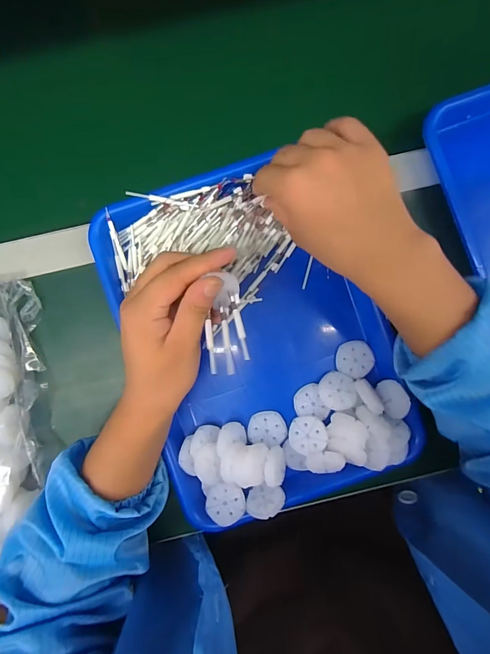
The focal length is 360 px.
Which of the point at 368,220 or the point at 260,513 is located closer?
the point at 368,220

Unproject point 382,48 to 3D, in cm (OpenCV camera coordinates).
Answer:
(24.1, -48.8, 62.7)

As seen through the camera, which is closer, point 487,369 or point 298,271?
point 487,369

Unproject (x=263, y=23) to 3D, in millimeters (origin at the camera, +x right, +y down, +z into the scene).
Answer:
(34, -564, 663)

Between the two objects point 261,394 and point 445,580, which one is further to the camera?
point 261,394

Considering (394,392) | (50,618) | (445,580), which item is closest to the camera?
(445,580)

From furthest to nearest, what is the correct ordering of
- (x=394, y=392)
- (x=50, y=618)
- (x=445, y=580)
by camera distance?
1. (x=394, y=392)
2. (x=50, y=618)
3. (x=445, y=580)

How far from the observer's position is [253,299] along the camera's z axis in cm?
36.5

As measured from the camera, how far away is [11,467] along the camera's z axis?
0.342 m

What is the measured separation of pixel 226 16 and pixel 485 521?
85.2 centimetres

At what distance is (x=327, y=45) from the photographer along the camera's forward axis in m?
0.662

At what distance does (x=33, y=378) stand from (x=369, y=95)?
0.738 meters

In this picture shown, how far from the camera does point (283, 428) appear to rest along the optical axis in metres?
0.363

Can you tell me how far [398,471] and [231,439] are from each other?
165 millimetres

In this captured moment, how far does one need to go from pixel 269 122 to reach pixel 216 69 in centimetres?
14.4

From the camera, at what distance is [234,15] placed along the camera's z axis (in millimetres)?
657

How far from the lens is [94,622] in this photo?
288 mm

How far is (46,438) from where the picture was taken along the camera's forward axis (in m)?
0.363

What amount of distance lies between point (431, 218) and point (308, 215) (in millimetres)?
197

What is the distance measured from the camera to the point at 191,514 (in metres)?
0.344

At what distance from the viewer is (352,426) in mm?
333

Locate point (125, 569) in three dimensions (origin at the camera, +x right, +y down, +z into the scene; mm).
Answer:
(-106, 215, 316)

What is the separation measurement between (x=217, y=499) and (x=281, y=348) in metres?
0.164
